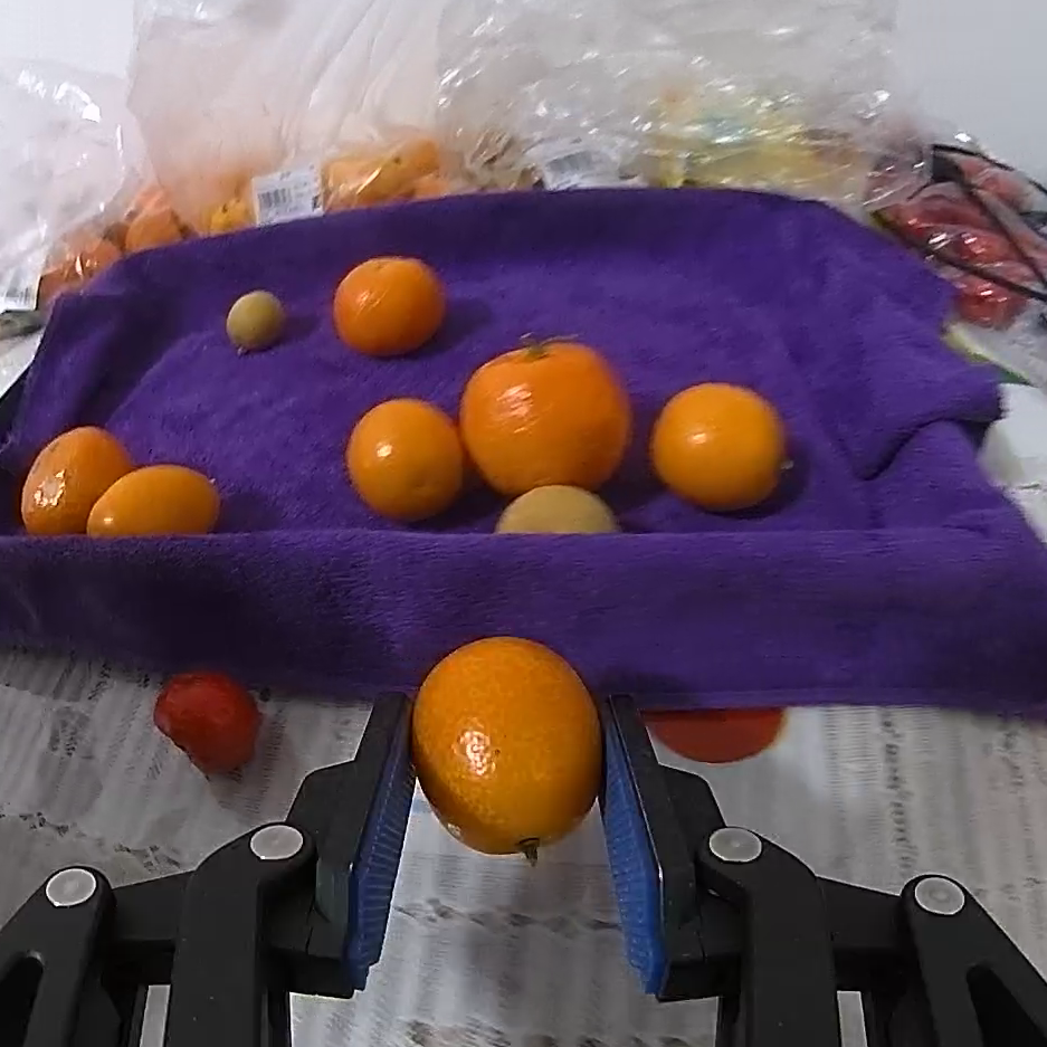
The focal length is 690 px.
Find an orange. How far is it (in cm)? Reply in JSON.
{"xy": [507, 743], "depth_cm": 9.9}
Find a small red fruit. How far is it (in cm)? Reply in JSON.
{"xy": [209, 721], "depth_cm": 13.5}
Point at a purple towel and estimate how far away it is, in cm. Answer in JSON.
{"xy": [606, 607], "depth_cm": 13.3}
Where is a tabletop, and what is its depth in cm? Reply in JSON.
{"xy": [885, 786], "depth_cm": 12.4}
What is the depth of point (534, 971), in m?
0.111
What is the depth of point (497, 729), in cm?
10.0
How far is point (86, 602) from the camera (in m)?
0.153
